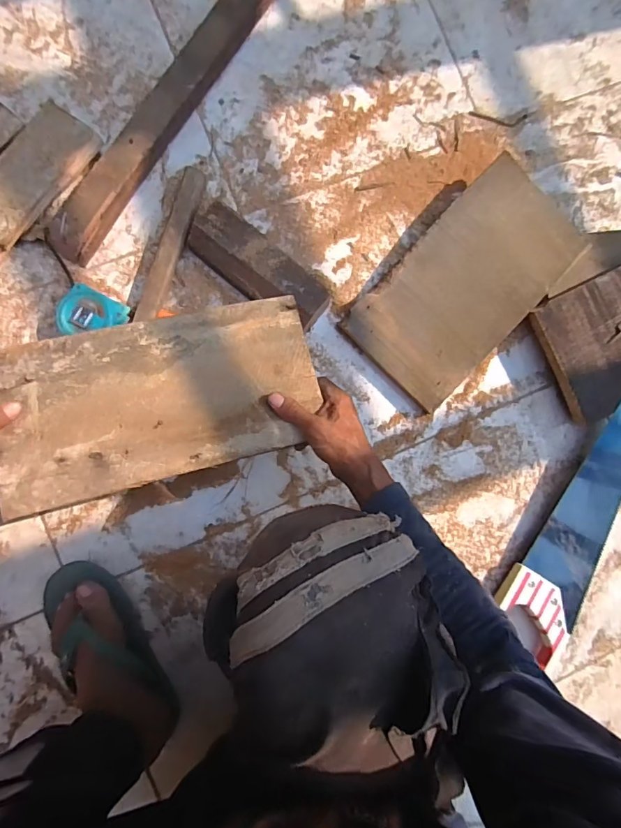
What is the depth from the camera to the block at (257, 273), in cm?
60.6
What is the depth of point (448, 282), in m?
0.621
